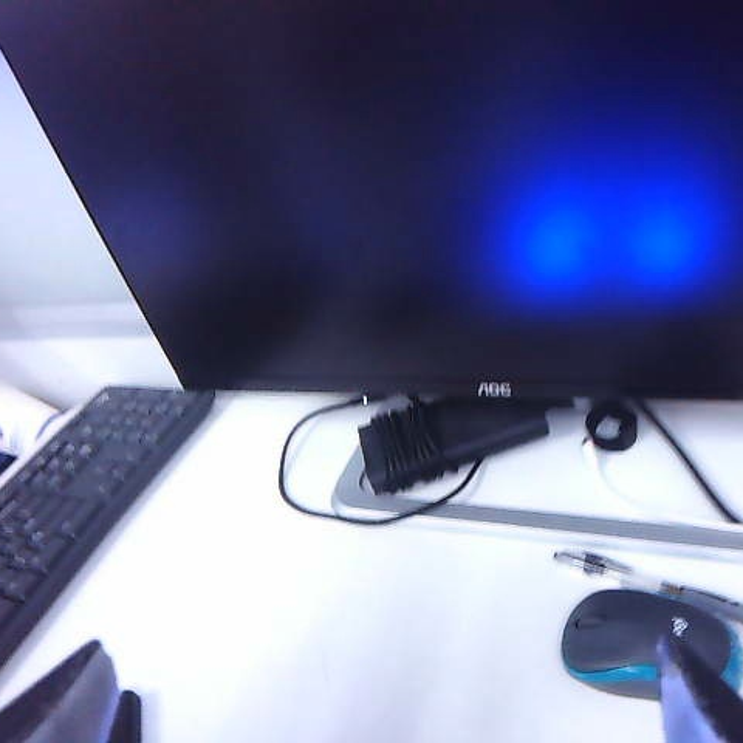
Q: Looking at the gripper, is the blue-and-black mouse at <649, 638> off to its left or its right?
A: right
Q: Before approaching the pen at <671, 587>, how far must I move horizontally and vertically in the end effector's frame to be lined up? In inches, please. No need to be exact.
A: right by 5, down by 10
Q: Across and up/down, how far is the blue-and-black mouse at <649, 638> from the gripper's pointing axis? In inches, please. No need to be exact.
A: right by 4, down by 9
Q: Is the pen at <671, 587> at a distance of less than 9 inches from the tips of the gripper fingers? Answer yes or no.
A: no
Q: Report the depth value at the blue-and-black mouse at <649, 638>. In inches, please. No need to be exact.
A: 15
